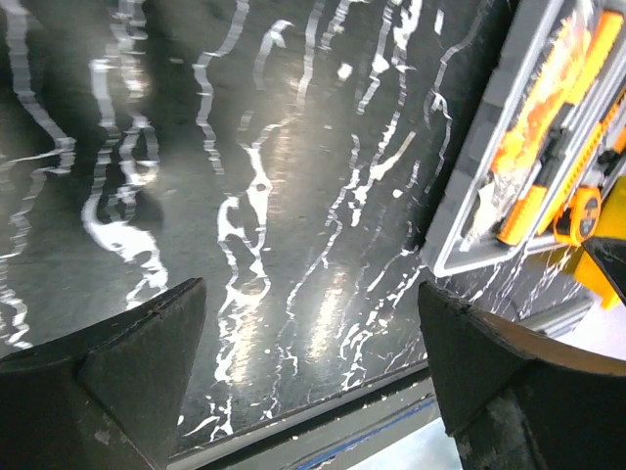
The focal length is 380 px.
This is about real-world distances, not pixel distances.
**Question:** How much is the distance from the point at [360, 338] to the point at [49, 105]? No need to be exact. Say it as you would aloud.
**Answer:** twenty-six centimetres

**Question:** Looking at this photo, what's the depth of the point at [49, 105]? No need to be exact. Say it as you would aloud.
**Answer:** twelve centimetres

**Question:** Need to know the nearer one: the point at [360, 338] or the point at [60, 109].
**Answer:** the point at [60, 109]

